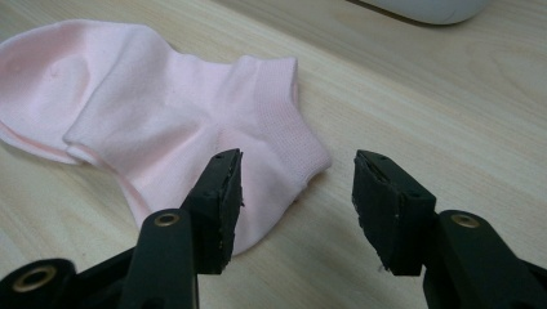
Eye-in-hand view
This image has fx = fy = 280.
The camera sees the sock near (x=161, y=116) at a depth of 14.1 centimetres.
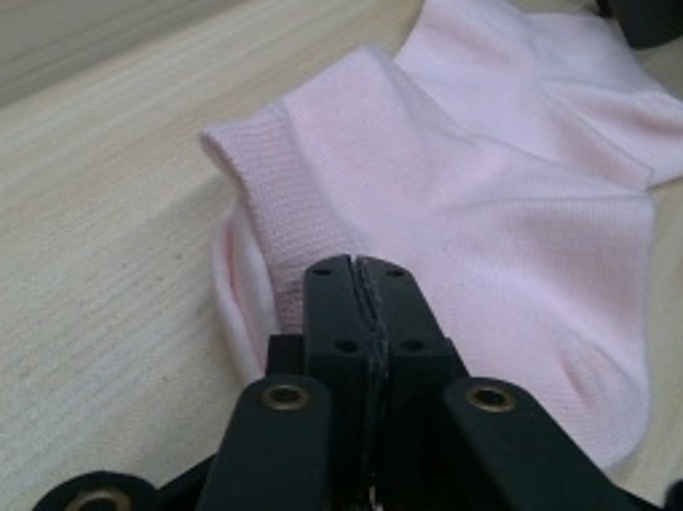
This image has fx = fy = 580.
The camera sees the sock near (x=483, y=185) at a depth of 13.5 centimetres.
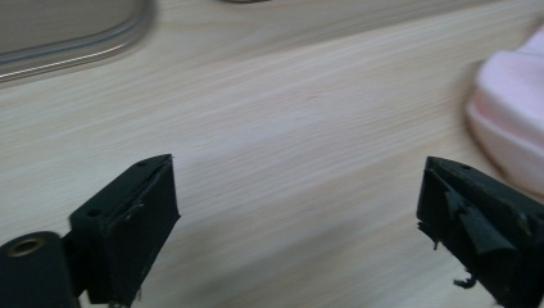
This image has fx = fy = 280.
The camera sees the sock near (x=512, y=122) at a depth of 13.9 centimetres.
